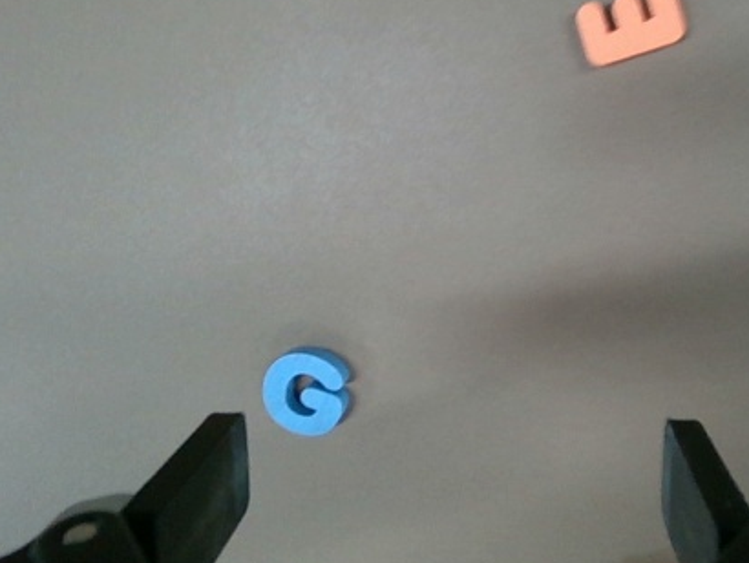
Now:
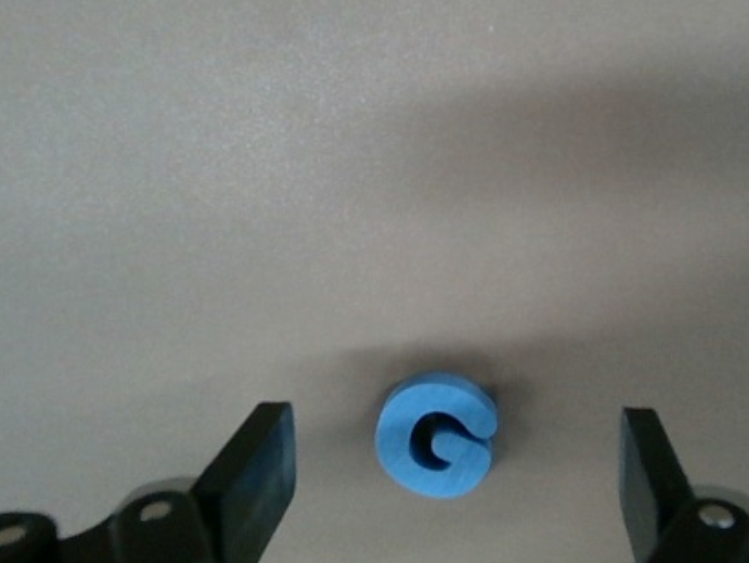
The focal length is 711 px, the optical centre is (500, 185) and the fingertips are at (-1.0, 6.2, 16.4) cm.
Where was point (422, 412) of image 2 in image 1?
[291, 374]
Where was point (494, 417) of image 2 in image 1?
[340, 374]
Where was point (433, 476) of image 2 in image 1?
[305, 420]
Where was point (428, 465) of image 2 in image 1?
[300, 412]
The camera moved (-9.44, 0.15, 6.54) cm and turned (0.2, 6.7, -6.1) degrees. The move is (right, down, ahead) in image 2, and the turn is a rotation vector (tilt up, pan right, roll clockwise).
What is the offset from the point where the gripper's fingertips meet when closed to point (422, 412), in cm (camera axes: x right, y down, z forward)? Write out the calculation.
Same point in image 1: (291, 374)
Lens distortion: small
Without the rotation = (291, 374) rotated by (-0.2, -6.7, 6.1) degrees = (177, 356)
Parallax in x = 177 - 422 = -245 px
Pixels from centre = 177 - 500 = -323 px
Depth = (focal length · move right - pixels from centre · move ahead) / parallax = (711 · (-9.44) - (-323) · 6.54) / (-245) = (-6711.84 - (-2112.42)) / (-245) = -4599.42 / (-245) = 18.8 cm
Right of the camera = (x - centre x) · depth / focal length = (422 - 500) · 18.8 / 711 = -2.1 cm
Down from the camera = (y - centre y) · depth / focal length = (412 - 185) · 18.8 / 711 = 6.0 cm
Offset = (right, down, depth) - fingertips = (-2.1, 6.0, 18.8) - (-1.0, 6.2, 16.4) = (-1.1, -0.2, 2.4) cm
If I closed now, would that point be between the fingertips? no
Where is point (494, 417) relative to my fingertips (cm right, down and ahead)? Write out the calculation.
Same point in image 1: (340, 374)
Lens distortion: small
Without the rotation = (340, 374) rotated by (-0.2, -6.7, 6.1) degrees = (229, 360)
Parallax in x = 229 - 494 = -265 px
Pixels from centre = 229 - 500 = -271 px
Depth = (focal length · move right - pixels from centre · move ahead) / parallax = (711 · (-9.44) - (-271) · 6.54) / (-265) = (-6711.84 - (-1772.34)) / (-265) = -4939.5 / (-265) = 18.6 cm
Right of the camera = (x - centre x) · depth / focal length = (494 - 500) · 18.6 / 711 = -0.2 cm
Down from the camera = (y - centre y) · depth / focal length = (417 - 185) · 18.6 / 711 = 6.1 cm
Offset = (right, down, depth) - fingertips = (-0.2, 6.1, 18.6) - (-1.0, 6.2, 16.4) = (0.8, -0.1, 2.2) cm
If I closed now, would that point be between the fingertips? no
